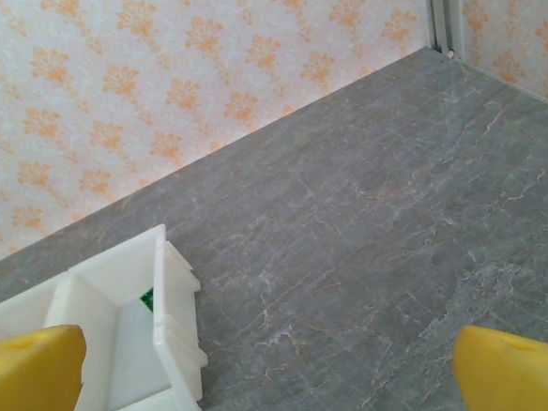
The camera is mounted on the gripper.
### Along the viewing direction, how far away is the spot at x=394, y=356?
The spot at x=394, y=356 sits about 28.0 cm away.

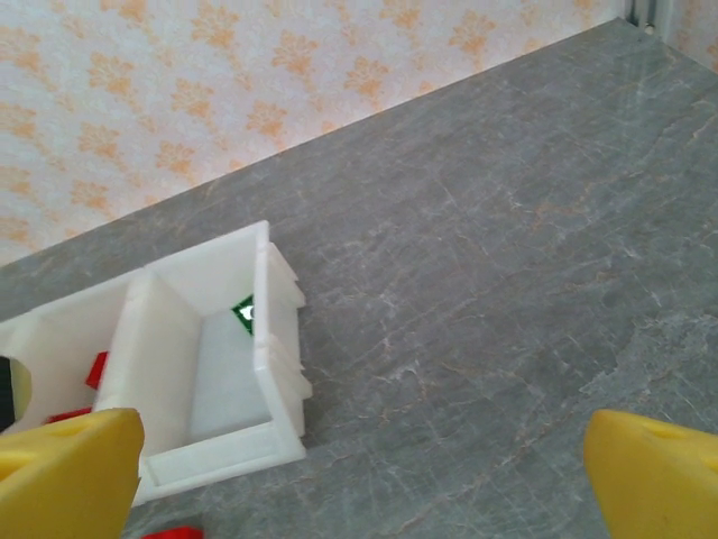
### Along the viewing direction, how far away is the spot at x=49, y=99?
The spot at x=49, y=99 sits about 53.3 cm away.

